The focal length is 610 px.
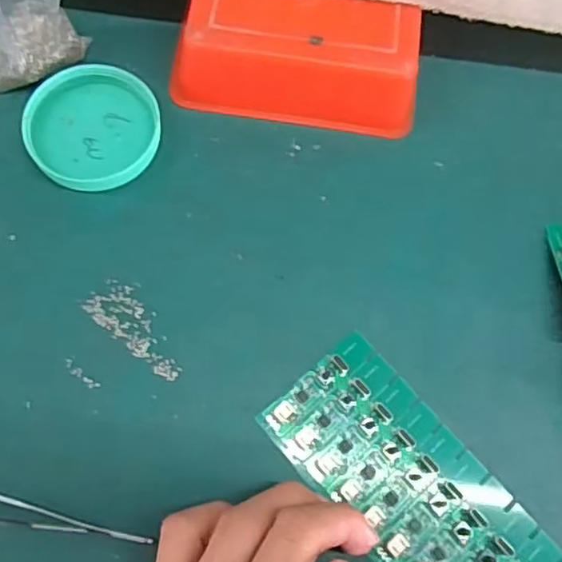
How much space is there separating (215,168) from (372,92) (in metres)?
0.086

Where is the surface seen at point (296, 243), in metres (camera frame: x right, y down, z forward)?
(0.007, -0.019, 0.303)

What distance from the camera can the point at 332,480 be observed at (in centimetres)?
26.9

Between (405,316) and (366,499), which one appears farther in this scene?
(405,316)

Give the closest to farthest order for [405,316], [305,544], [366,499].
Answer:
1. [305,544]
2. [366,499]
3. [405,316]

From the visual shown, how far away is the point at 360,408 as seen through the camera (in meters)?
0.280

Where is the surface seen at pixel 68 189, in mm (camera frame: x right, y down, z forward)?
(-106, -46, 299)

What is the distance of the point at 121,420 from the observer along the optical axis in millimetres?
270

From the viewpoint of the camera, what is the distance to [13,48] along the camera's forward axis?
0.299 metres

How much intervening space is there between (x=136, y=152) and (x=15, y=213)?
0.067m

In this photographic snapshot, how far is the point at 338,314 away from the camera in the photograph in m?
0.294

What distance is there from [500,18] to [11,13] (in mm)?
243

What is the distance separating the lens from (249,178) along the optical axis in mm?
312

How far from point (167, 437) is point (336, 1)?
22.3 cm

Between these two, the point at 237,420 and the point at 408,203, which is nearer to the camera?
the point at 237,420

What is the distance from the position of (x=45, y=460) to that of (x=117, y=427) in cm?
3.2

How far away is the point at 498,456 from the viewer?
11.05 inches

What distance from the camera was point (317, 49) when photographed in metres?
0.295

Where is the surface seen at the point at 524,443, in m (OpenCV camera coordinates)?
(0.108, 0.072, 0.284)

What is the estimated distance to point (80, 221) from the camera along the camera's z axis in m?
0.297

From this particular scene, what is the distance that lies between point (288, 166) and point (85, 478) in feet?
0.579

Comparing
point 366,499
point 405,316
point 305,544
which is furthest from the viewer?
point 405,316
